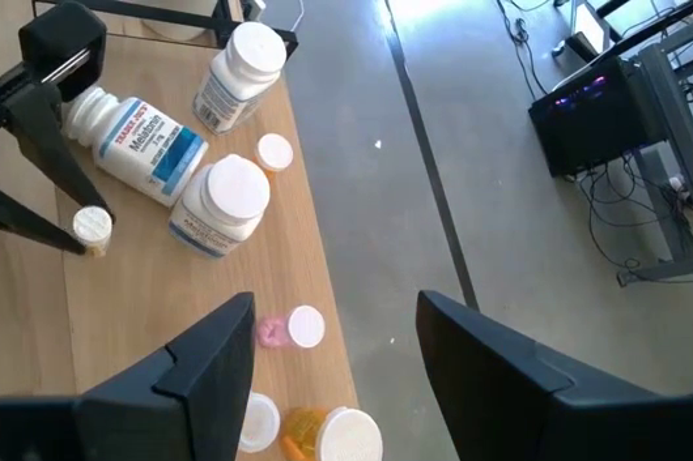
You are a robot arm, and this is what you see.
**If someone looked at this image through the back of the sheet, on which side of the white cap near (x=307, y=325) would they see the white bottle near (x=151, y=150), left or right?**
Right.

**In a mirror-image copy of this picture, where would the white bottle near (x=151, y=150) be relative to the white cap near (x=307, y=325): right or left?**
Right.

